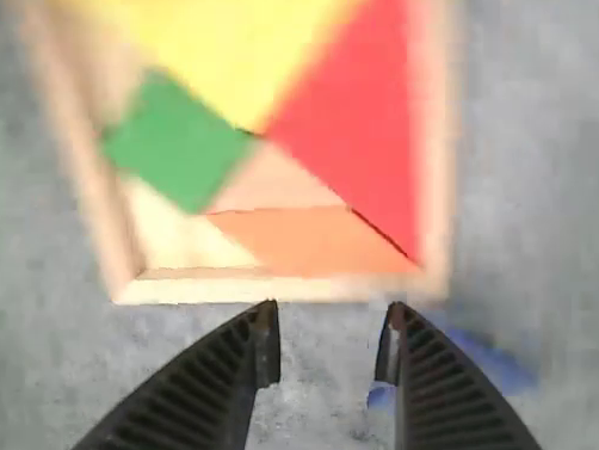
Work out how far the tray at pixel x=227, y=290 is from the camera's viewpoint.
a. 19.5 cm
b. 11.0 cm
-> a.
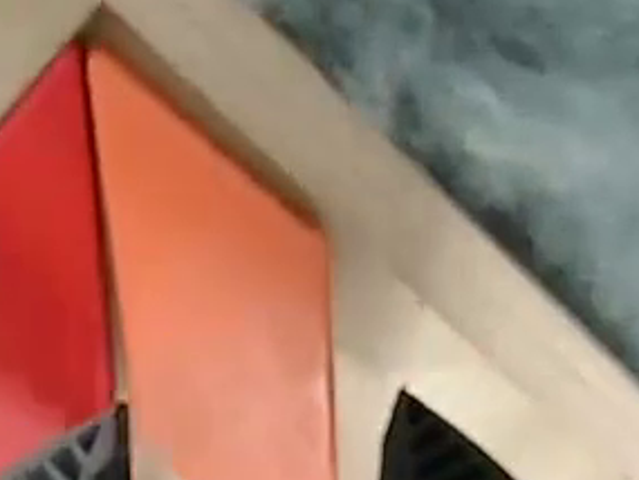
Work out how far point x=525, y=117 is from the camera's viewpoint.
a. 20.0 cm
b. 12.5 cm
c. 32.0 cm
-> b.
